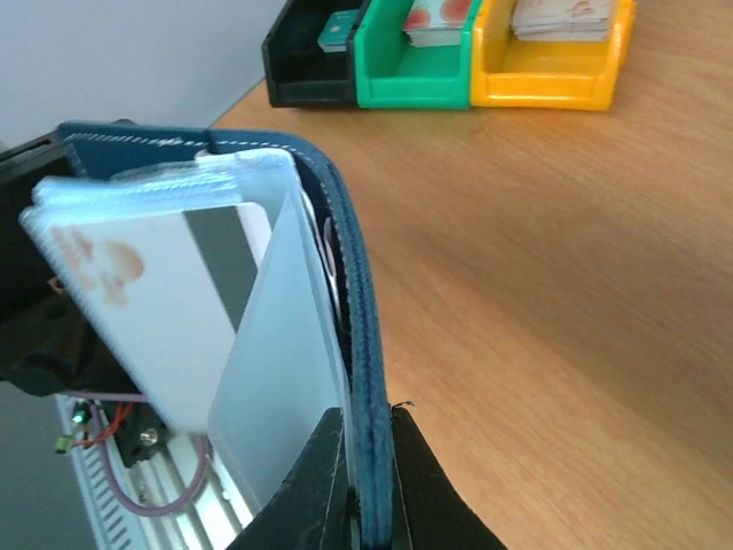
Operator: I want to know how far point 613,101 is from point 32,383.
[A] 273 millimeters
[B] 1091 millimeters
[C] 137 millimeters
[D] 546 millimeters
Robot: D
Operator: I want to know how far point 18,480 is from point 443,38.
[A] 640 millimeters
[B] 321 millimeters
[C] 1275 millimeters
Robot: A
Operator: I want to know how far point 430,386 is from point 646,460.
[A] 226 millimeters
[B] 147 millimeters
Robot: B
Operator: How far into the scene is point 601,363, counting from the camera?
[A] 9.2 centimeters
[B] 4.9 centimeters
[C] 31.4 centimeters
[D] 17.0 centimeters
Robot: C
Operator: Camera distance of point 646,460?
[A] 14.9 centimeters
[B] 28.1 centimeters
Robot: B
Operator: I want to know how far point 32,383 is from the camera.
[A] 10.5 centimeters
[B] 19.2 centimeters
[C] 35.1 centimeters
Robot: C
